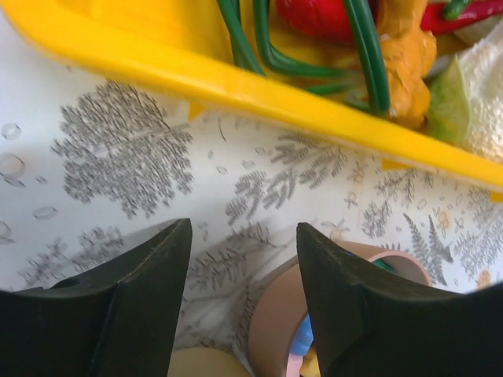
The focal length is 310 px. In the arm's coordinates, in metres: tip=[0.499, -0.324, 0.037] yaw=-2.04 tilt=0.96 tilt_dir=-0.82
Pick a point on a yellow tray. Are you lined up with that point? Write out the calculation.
Yellow tray: pixel (168, 46)
Where the gripper would land, going straight down: (230, 225)
Error right in the image ≈ -0.047 m
Error up in the image ≈ 0.058 m
Image right, in the arm's axes = (cos(yaw), sin(yaw)) = (cos(-2.04), sin(-2.04)) = (-0.452, -0.892)
Image up, in the arm's axes = (-sin(yaw), cos(yaw)) = (0.892, -0.452)
Move = error right × image right + error up × image up = -0.047 × (-0.452, -0.892) + 0.058 × (0.892, -0.452) = (0.073, 0.016) m
Target = tip + move = (0.499, -0.324) + (0.073, 0.016) = (0.572, -0.308) m
Length of the move = √(0.073² + 0.016²) = 0.075 m
Lined up (within 0.02 m)? 0.075 ≥ 0.02, so no
